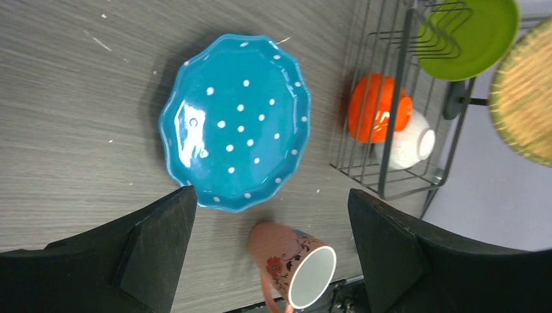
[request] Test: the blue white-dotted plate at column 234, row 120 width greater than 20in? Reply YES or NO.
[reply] NO
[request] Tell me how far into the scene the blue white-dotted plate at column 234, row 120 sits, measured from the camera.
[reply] The blue white-dotted plate at column 234, row 120 appears at a camera distance of 12.4in.
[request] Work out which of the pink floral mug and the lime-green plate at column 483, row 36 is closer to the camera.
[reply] Of the lime-green plate at column 483, row 36 and the pink floral mug, the one nearer the lens is the pink floral mug.
